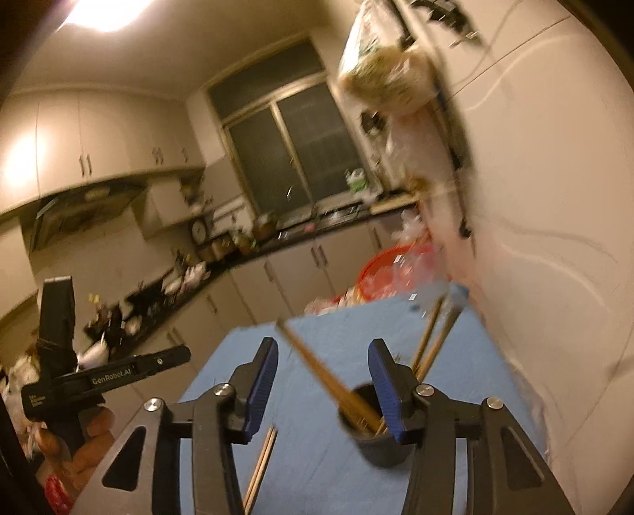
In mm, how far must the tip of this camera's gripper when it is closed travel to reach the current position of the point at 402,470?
246

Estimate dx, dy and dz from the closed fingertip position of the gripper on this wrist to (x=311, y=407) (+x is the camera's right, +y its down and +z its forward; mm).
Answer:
(-17, 184, 252)

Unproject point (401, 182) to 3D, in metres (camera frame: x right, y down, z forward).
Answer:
(0.603, -0.729, 1.654)

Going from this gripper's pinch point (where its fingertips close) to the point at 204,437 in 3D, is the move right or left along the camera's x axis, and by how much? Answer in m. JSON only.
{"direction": "left", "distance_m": 0.036}

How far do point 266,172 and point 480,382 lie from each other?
2.23 m

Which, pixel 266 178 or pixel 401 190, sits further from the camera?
pixel 266 178

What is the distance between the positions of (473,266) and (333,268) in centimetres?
105.4

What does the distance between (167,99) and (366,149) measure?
1.95 m

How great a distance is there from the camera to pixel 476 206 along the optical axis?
1.667ft

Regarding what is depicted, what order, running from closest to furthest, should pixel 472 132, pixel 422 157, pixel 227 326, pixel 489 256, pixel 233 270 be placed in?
pixel 472 132, pixel 489 256, pixel 422 157, pixel 227 326, pixel 233 270

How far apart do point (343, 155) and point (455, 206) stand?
4.956ft

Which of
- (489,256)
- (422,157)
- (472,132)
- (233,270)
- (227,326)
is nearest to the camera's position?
(472,132)

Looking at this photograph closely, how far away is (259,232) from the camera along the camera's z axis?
197.4 cm

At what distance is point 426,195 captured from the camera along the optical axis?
3.387ft

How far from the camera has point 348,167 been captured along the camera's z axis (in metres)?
1.94

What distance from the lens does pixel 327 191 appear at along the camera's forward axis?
205.4cm

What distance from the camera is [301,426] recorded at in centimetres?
35.0

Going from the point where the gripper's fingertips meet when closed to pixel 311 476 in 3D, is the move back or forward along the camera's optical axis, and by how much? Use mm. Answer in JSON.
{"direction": "forward", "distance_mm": 125}

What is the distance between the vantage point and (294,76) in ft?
5.31

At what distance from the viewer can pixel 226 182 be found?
204.6 centimetres

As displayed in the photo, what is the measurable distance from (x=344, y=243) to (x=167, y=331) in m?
1.19

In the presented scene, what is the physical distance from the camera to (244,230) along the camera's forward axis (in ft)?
7.07

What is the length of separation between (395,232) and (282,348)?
1.00 metres

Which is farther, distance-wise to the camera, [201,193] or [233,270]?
[201,193]

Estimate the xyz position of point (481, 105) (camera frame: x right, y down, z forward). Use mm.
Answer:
(286, -309, 276)

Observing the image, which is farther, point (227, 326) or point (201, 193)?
point (201, 193)

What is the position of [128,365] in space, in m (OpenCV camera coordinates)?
(-0.139, 0.062, 0.128)
